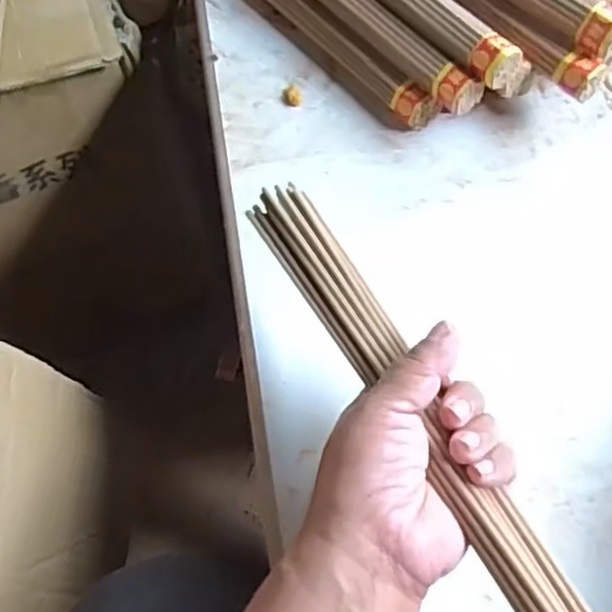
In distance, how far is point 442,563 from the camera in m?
0.293

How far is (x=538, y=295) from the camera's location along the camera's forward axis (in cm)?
43.1

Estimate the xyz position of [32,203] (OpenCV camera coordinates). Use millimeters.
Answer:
(-258, -97, 696)

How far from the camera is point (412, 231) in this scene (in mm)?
450

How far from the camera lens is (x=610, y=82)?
493 millimetres

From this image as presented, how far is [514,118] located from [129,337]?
0.577 metres

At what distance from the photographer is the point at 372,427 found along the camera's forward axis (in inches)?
11.79

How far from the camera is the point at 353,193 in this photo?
1.507 ft

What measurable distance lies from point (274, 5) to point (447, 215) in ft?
0.692

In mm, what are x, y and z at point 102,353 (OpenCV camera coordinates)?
(-247, 58, 897)

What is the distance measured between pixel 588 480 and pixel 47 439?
0.325 metres

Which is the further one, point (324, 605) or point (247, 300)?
point (247, 300)

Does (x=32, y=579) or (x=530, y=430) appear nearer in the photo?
(x=530, y=430)

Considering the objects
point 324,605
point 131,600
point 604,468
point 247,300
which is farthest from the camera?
point 247,300

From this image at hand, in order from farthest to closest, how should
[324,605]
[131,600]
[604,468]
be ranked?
1. [604,468]
2. [131,600]
3. [324,605]

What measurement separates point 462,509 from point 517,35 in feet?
1.022

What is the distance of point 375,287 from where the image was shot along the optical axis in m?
0.427

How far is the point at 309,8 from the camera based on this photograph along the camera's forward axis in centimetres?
51.7

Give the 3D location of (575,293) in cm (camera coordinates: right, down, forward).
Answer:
(15.8, -0.7, 43.1)

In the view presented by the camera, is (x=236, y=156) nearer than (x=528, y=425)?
No

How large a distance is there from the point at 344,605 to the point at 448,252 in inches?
9.15

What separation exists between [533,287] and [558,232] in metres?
0.043

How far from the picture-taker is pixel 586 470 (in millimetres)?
379
